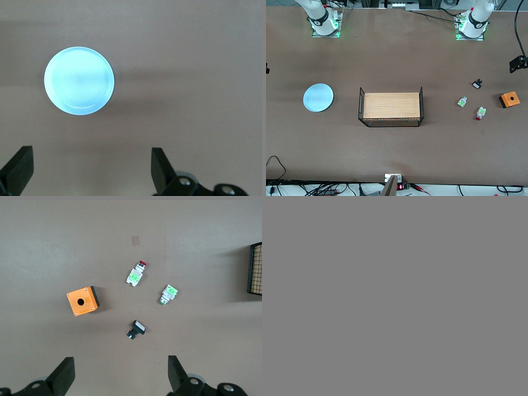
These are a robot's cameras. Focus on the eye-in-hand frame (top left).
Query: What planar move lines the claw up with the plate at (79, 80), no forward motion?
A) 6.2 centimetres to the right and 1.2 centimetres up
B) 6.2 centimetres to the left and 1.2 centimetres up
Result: B
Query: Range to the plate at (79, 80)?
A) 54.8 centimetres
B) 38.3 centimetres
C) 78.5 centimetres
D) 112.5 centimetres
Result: A
